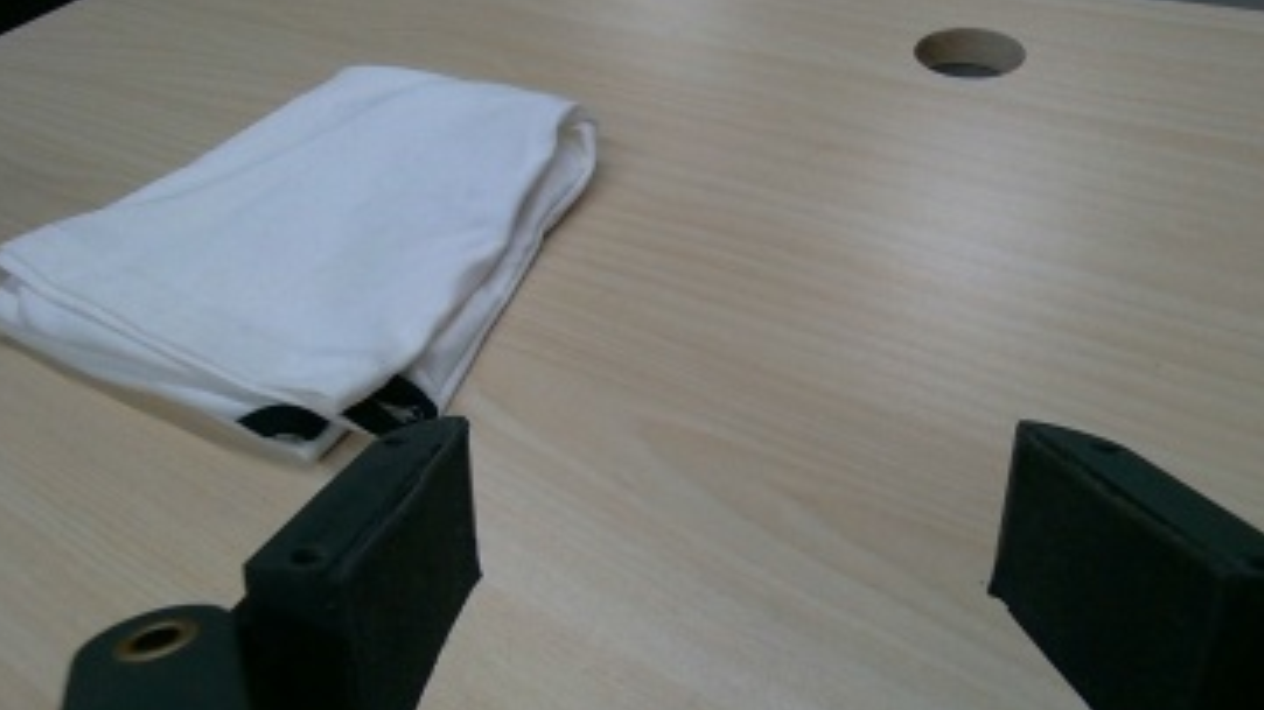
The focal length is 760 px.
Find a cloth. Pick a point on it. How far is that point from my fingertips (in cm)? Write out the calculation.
Where the fingertips would meet: pixel (724, 457), depth ≈ 11.2 cm
Cloth: pixel (299, 239), depth ≈ 27.4 cm
Ahead = object depth − fingertip depth = 27.4 − 11.2 = 16.2 cm
Right of the fingertips ≈ -14.1 cm
Down from the fingertips ≈ -6.9 cm
Distance = √(ahead² + right² + down²) = √(16.2² + (-14.1)² + (-6.9)²) = 22.6 cm
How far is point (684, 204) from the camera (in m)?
0.303
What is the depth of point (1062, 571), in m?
0.087
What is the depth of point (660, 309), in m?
0.265
